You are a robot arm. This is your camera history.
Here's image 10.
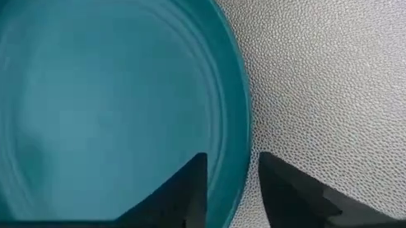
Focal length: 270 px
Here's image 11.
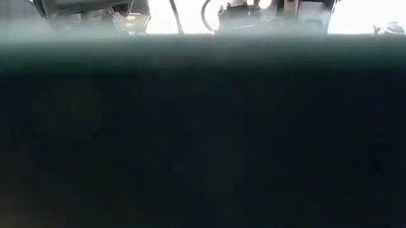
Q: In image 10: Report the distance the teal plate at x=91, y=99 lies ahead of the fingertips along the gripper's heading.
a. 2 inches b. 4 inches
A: a. 2 inches
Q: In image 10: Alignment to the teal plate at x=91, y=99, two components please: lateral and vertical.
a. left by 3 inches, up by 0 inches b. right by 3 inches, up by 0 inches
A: a. left by 3 inches, up by 0 inches
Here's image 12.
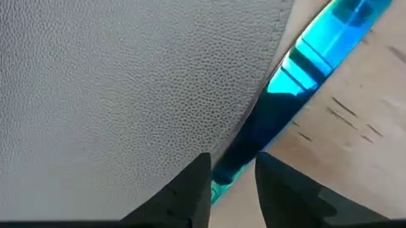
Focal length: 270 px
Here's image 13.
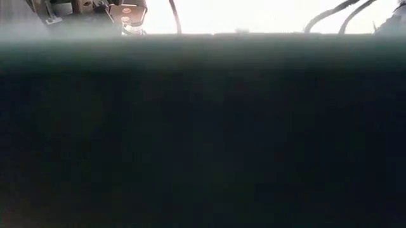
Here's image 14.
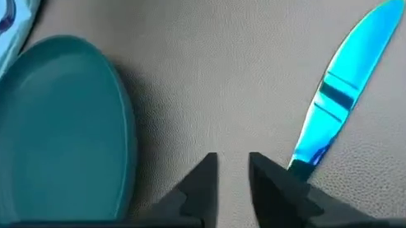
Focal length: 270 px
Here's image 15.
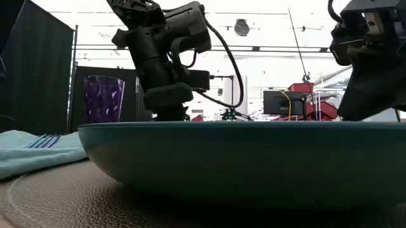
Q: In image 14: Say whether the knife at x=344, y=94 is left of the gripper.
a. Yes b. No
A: b. No
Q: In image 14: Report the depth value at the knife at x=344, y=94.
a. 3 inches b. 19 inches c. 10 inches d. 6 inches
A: d. 6 inches
